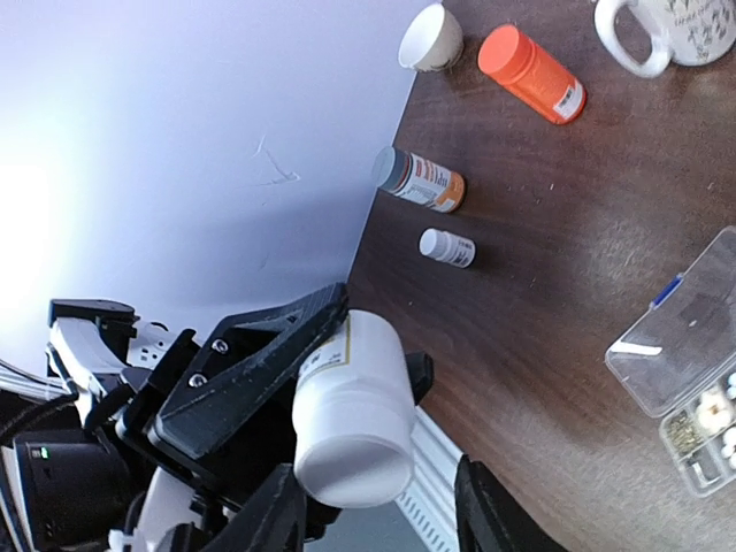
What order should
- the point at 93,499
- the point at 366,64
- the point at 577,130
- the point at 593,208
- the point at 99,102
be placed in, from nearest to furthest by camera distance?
1. the point at 93,499
2. the point at 593,208
3. the point at 577,130
4. the point at 99,102
5. the point at 366,64

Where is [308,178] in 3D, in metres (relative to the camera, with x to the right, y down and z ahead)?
(-0.117, -0.169, 0.681)

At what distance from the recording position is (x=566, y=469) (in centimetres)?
27.3

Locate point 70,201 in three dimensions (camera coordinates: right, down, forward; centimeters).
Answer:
(-50.9, -12.0, 51.0)

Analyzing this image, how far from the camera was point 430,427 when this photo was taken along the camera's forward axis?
17.00 inches

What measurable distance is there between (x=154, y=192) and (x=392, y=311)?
437 millimetres

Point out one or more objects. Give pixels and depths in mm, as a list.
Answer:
- small white bottle [447, 246]: 414 mm
- white pill bottle [359, 403]: 88 mm
- grey-capped orange bottle [420, 179]: 431 mm

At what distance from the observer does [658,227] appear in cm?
24.8

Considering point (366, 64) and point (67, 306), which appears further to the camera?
point (366, 64)

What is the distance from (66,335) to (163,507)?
29.7 centimetres

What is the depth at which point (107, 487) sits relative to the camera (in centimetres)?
14.0

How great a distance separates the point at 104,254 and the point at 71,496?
1.850 feet

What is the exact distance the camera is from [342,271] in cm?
76.7

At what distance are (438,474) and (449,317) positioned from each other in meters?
0.183

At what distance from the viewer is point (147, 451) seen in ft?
0.407

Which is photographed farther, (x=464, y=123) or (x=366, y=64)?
(x=366, y=64)

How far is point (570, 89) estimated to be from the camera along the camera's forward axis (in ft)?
1.018

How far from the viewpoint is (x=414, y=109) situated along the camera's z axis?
615mm
